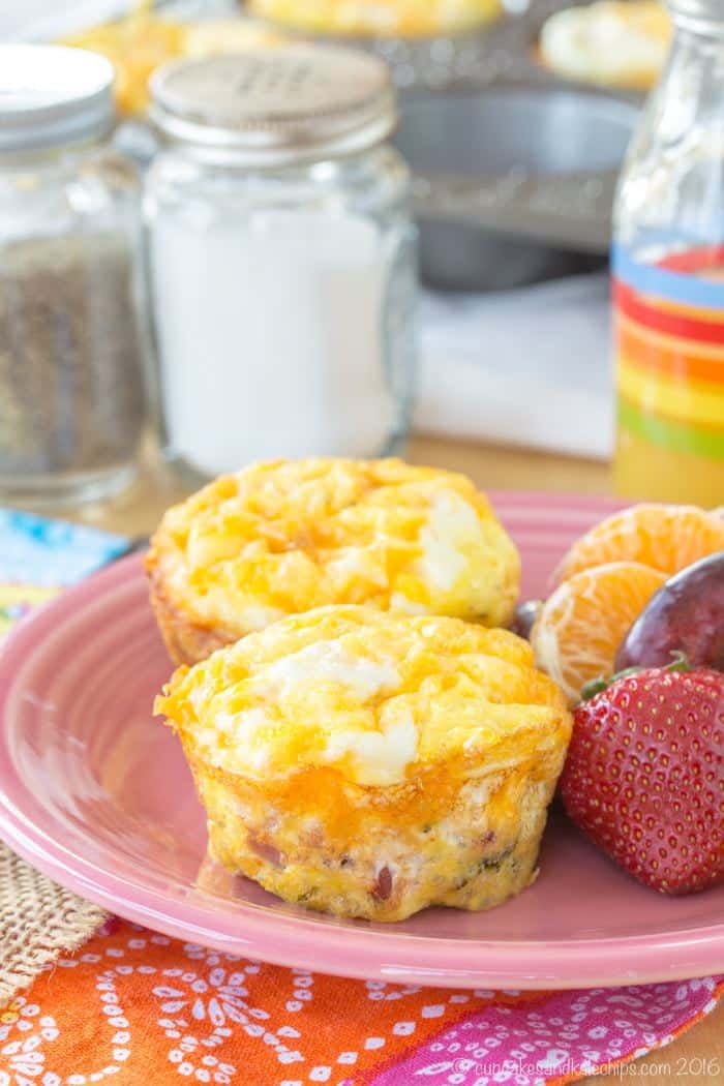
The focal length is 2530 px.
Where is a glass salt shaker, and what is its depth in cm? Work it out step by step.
Position in the image: (278, 260)
Endpoints: (278, 48), (284, 455)
Span in pixels = sqrt((284 - 278)^2 + (455 - 48)^2) = 407 px
Physical span: about 9.2 cm
Depth = focal length * physical span / span in pixels = 2530 * 9.2 / 407 = 57.2 cm
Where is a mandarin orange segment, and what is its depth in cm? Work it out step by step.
Position in the image: (591, 622)
Endpoints: (548, 673), (637, 563)
Span in pixels = sqrt((637 - 548)^2 + (673 - 563)^2) = 141 px
Physical span: about 2.6 cm
Depth = focal length * physical span / span in pixels = 2530 * 2.6 / 141 = 46.7 cm
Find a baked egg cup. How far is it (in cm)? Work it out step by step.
Position in the image: (373, 759)
Endpoints: (155, 711), (552, 782)
Span in pixels = sqrt((552 - 155)^2 + (782 - 711)^2) = 403 px
Physical span: about 6.8 cm
Depth = focal length * physical span / span in pixels = 2530 * 6.8 / 403 = 42.7 cm
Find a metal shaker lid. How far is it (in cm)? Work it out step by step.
Position in the image: (275, 103)
Endpoints: (151, 106), (394, 101)
Span in pixels = sqrt((394 - 151)^2 + (106 - 101)^2) = 243 px
Physical span: about 5.4 cm
Depth = focal length * physical span / span in pixels = 2530 * 5.4 / 243 = 56.2 cm
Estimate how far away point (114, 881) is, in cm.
42.0
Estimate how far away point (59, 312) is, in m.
0.575
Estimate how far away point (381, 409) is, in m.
0.592
